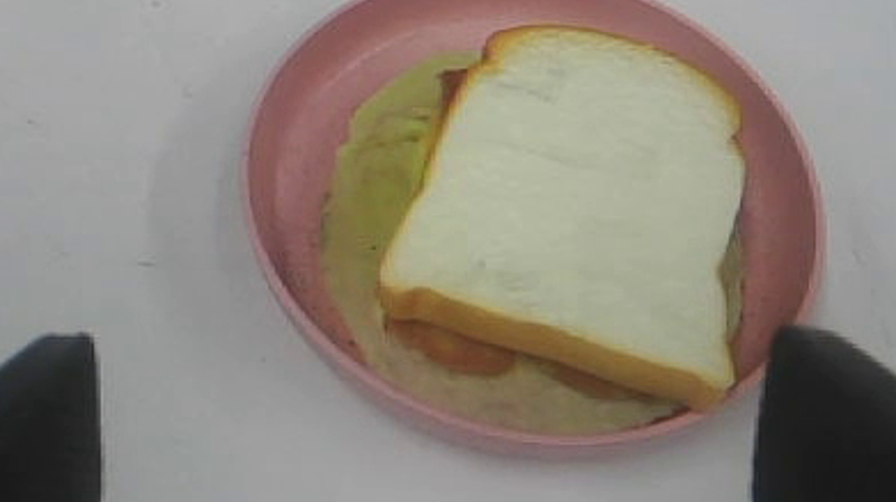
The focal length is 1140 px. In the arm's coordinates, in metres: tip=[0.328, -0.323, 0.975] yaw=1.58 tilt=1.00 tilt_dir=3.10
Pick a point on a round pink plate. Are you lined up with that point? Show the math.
Round pink plate: pixel (299, 104)
Where the gripper would land if lowered straight down: below the image
Gap right in the image ≈ -0.023 m
Gap up in the image ≈ 0.218 m
Image right, in the arm's axes = (cos(yaw), sin(yaw)) = (cos(1.58), sin(1.58)) = (-0.009, 1.000)
Image up, in the arm's axes = (-sin(yaw), cos(yaw)) = (-1.000, -0.009)
Move = gap right × image right + gap up × image up = -0.023 × (-0.009, 1.000) + 0.218 × (-1.000, -0.009) = (-0.218, -0.025) m
New position = tip + move = (0.328, -0.323) + (-0.218, -0.025) = (0.110, -0.348) m
Distance to move = √((-0.218)² + (-0.025)²) = 0.219 m
Lined up (within 0.02 m)? 0.219 ≥ 0.02, so no
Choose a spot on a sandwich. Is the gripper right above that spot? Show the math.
Sandwich: pixel (569, 207)
Where the gripper would land if lowered straight down: below the image
Gap right in the image ≈ 0.068 m
Gap up in the image ≈ 0.151 m
Image right, in the arm's axes = (cos(yaw), sin(yaw)) = (cos(1.58), sin(1.58)) = (-0.009, 1.000)
Image up, in the arm's axes = (-sin(yaw), cos(yaw)) = (-1.000, -0.009)
Move = gap right × image right + gap up × image up = 0.068 × (-0.009, 1.000) + 0.151 × (-1.000, -0.009) = (-0.152, 0.067) m
New position = tip + move = (0.328, -0.323) + (-0.152, 0.067) = (0.176, -0.256) m
Distance to move = √((-0.152)² + 0.067²) = 0.166 m
Lined up (within 0.02 m)? 0.166 ≥ 0.02, so no
